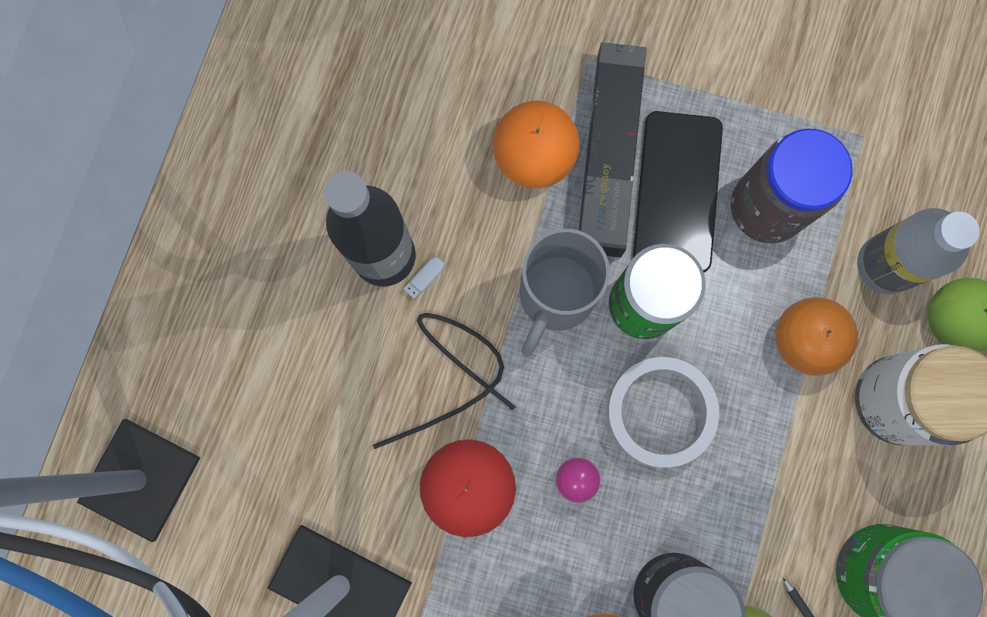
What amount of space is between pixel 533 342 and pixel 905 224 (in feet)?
1.070

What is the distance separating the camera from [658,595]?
76.4 cm

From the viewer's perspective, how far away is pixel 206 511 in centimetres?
88.2

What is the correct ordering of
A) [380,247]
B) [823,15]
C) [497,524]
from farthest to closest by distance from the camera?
1. [823,15]
2. [497,524]
3. [380,247]

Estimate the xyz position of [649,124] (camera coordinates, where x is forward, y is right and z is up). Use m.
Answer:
(0.921, 0.148, 0.174)

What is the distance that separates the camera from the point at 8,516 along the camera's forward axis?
585mm

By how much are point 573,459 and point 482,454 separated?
8.9 cm

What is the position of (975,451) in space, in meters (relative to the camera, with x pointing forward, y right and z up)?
(0.886, 0.438, -0.130)

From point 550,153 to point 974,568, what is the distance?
0.483 m

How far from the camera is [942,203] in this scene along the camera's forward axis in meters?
0.918

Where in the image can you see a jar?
(925, 396)

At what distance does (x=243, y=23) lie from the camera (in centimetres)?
94.7

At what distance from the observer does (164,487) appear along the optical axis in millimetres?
871

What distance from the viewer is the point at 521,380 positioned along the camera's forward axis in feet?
2.940

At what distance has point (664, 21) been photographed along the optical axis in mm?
945

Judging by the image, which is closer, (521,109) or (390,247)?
(390,247)

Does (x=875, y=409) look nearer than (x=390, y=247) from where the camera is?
No

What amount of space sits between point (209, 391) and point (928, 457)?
2.167 ft

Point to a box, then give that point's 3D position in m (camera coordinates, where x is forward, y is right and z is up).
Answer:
(612, 146), at (0.888, 0.109, 0.148)
